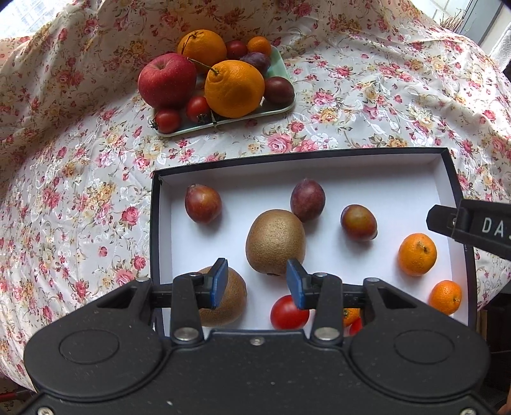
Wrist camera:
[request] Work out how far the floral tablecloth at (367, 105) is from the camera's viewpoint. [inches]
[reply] 11.0
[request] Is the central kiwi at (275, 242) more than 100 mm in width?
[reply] no
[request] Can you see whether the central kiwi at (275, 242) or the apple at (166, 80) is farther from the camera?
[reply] apple
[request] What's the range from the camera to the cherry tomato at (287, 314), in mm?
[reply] 193
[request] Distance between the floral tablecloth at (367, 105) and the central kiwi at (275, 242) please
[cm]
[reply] 23.1
